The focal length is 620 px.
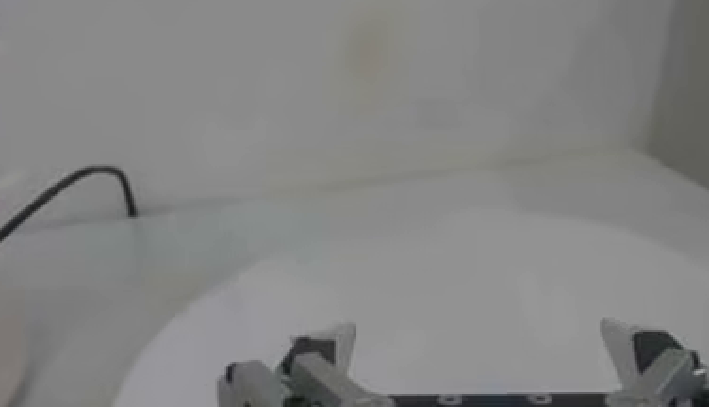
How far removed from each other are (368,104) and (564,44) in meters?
0.214

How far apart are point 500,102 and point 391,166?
0.134 metres

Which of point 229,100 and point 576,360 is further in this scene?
point 229,100

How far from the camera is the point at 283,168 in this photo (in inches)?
25.95

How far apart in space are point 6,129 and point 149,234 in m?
0.178

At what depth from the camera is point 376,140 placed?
65.1 cm

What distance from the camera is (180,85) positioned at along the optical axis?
633 millimetres

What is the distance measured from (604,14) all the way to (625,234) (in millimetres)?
332

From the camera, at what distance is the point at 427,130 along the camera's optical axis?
64.8 centimetres

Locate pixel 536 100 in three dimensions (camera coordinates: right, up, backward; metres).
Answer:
(0.193, 0.109, -0.639)

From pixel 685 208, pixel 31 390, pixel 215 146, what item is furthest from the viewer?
pixel 215 146

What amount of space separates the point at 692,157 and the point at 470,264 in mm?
401

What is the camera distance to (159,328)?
1.435 feet

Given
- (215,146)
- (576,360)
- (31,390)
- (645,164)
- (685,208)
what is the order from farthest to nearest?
(215,146) → (645,164) → (685,208) → (31,390) → (576,360)

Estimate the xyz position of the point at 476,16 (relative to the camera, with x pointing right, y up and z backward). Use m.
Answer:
(0.123, 0.189, -0.612)

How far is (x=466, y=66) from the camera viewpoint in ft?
2.060

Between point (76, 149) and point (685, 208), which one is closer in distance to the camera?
point (685, 208)

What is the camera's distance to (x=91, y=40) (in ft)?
2.034

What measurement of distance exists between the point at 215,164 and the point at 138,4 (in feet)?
0.540

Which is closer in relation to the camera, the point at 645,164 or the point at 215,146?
the point at 645,164

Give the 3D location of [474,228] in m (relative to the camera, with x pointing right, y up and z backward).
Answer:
(0.087, -0.018, -0.445)

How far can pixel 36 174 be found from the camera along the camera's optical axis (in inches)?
25.93

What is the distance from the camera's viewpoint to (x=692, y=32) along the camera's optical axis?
617mm
